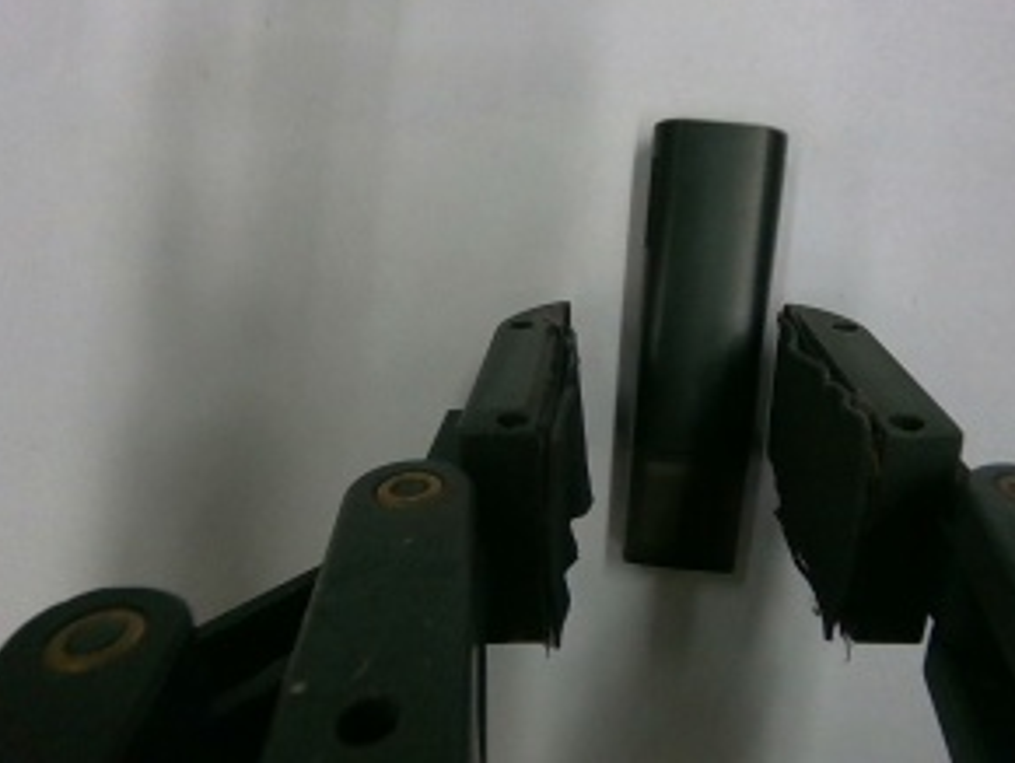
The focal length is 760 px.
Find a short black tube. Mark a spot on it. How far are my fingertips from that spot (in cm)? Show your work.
Where the fingertips would meet: pixel (670, 394), depth ≈ 11.4 cm
Short black tube: pixel (705, 344), depth ≈ 10.5 cm
Forward = object depth - fingertip depth = 10.5 - 11.4 = -0.9 cm
Right of the fingertips ≈ 0.4 cm
Down from the fingertips ≈ -0.7 cm
Distance = sqrt(forward^2 + right^2 + down^2) = sqrt((-0.9)^2 + 0.4^2 + (-0.7)^2) = 1.2 cm
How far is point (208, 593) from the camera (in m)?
0.11
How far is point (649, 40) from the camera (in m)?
0.11
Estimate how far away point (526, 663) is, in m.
0.11
